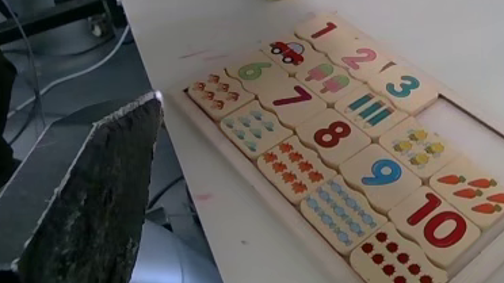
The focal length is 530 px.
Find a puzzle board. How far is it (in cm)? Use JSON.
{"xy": [409, 198], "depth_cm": 25.4}
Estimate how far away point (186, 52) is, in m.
0.36
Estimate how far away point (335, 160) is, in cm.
27.4
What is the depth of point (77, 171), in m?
0.07
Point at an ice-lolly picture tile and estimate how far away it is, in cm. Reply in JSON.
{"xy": [335, 209], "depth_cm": 25.3}
